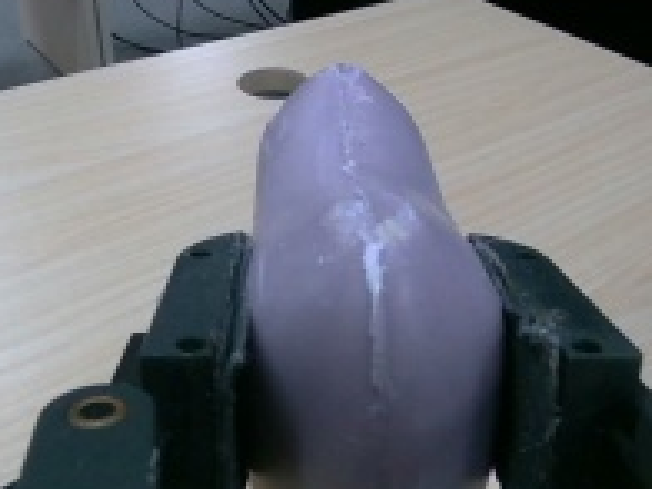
Report the depth value at the spot at pixel <104, 58>. around 1938 mm
Tell me the distance from the viewpoint to the spot at pixel <131, 241>. around 343 mm
Not the pixel distance, the real one: how far is the spot at pixel <547, 247> from the spot at pixel <507, 38>? around 290 mm
